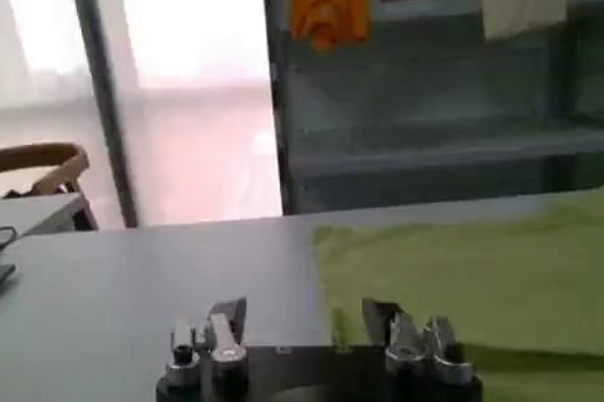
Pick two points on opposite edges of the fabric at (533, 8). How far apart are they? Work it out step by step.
True size ≈ 19.4 cm
Edges: (483, 8), (566, 8)
Size in the image = 566 - 483 = 83 px
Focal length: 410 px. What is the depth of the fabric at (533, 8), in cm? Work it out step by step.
Depth = focal length × true size / size in the image = 410 × 19.4 / 83 = 95.8 cm
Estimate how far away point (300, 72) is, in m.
1.35
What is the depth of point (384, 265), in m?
0.39
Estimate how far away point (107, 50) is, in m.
1.57
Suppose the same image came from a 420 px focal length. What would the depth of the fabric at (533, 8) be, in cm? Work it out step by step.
Depth = focal length × true size / size in the image = 420 × 19.4 / 83 = 98.2 cm
